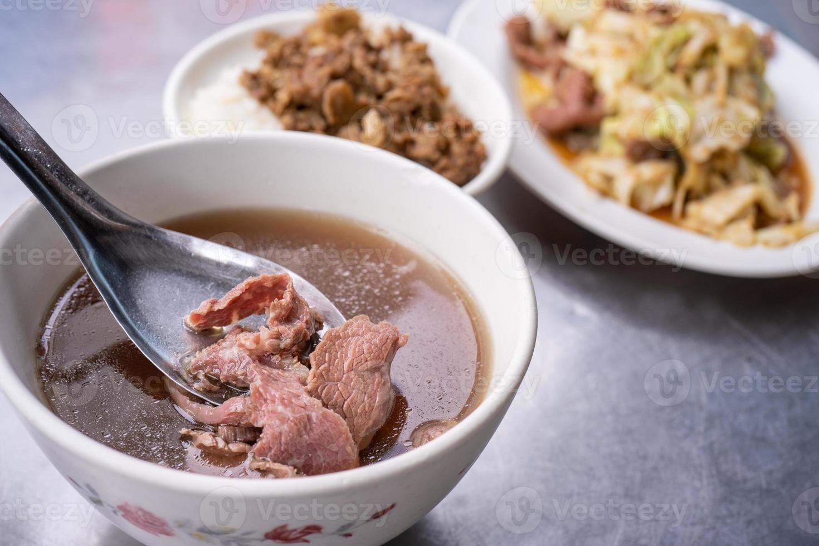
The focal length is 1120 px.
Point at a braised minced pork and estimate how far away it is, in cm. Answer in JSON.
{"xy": [366, 92], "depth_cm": 40.1}
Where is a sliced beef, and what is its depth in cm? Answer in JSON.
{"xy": [285, 383], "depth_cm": 26.4}
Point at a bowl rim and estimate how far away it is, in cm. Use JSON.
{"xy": [415, 27], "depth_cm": 44.2}
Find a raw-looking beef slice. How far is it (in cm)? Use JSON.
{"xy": [356, 374], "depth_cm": 26.5}
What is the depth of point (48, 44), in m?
0.47
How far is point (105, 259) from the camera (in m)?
0.28
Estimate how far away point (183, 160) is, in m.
0.30
